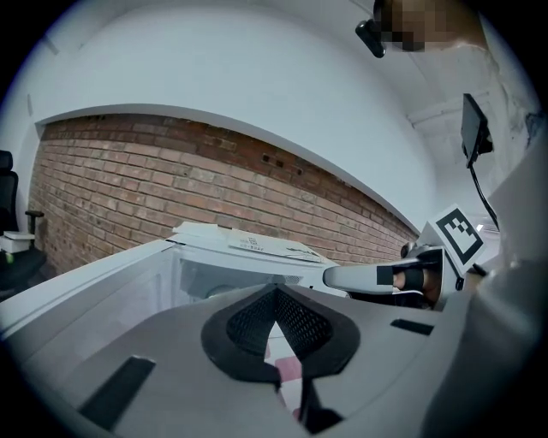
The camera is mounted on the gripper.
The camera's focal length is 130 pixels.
In this photo, of point (288, 304) and point (316, 133), the more distant one is point (316, 133).
Depth-wise, of point (243, 139) and point (361, 198), the nearer is point (243, 139).
From the lens, point (318, 151) is about 534 millimeters away.
In the real scene, point (243, 139) and point (318, 151) are separated by 359 millimeters, point to point.
